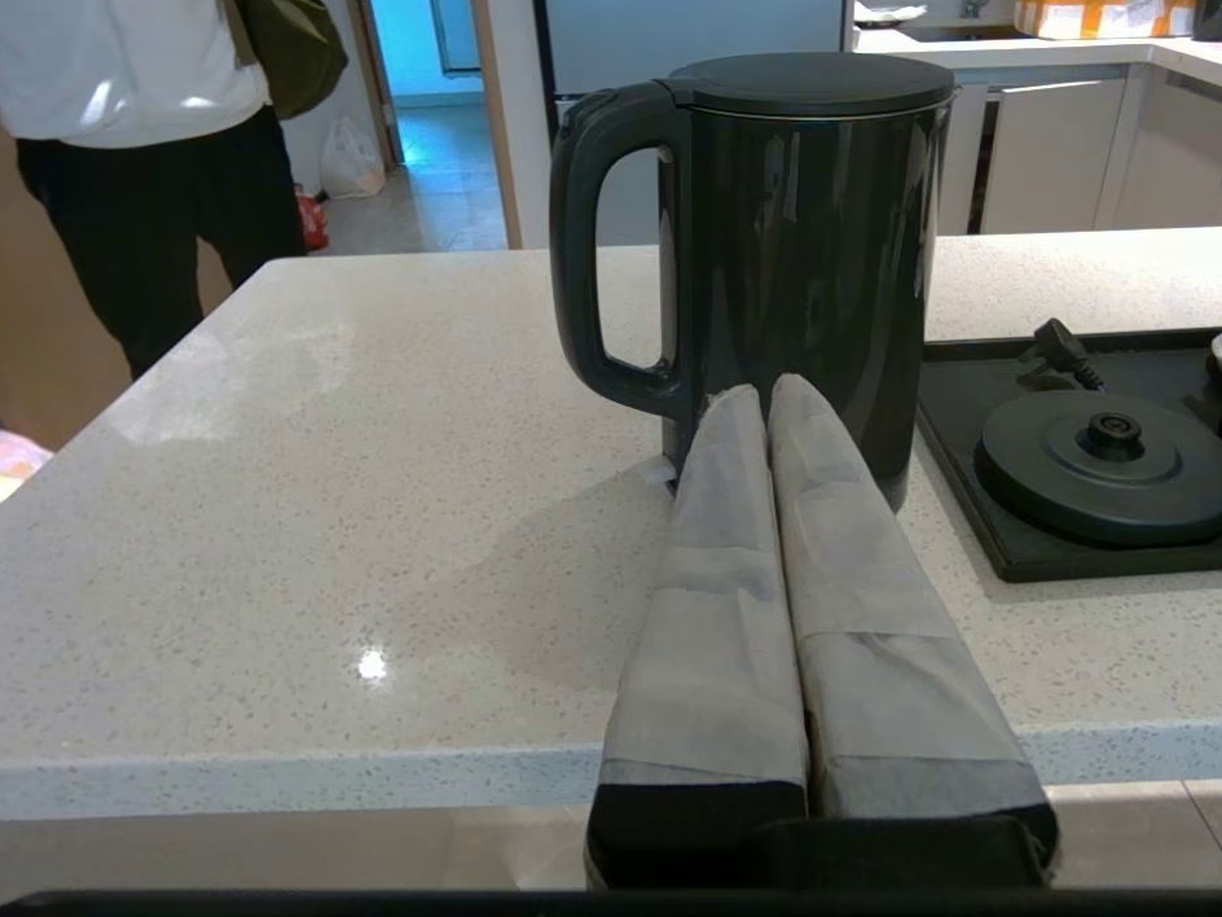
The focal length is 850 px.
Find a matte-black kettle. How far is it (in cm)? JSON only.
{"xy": [798, 135], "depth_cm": 33.8}
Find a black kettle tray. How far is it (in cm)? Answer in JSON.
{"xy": [1148, 362], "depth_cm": 61.6}
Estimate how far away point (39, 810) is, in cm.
37.7
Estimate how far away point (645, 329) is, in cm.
69.8
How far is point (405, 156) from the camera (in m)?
5.10
